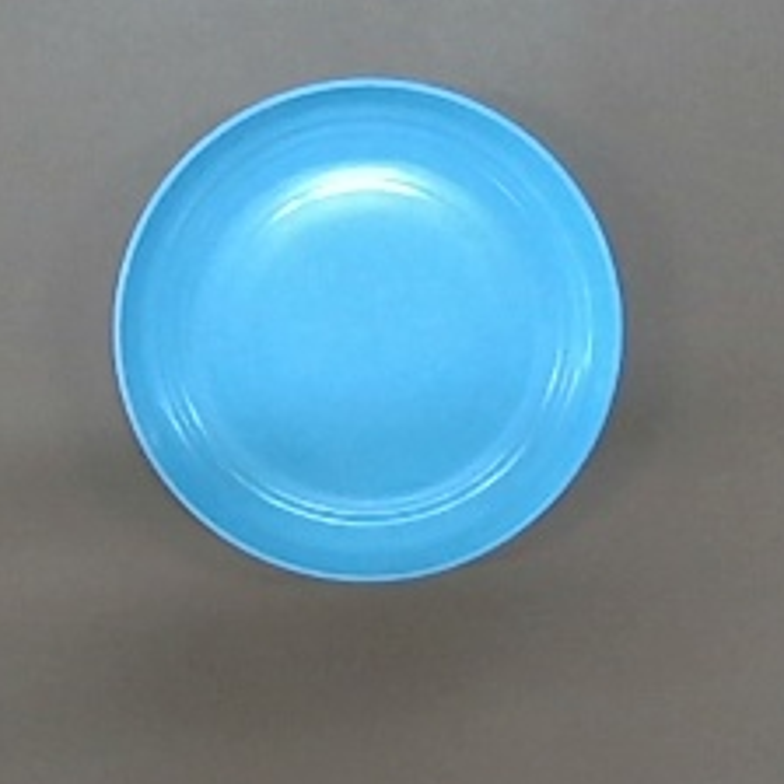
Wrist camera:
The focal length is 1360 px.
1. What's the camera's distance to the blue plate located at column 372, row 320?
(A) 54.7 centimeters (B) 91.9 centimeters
(A) 54.7 centimeters
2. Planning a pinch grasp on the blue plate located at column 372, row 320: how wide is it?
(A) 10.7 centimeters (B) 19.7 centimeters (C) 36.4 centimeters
(B) 19.7 centimeters
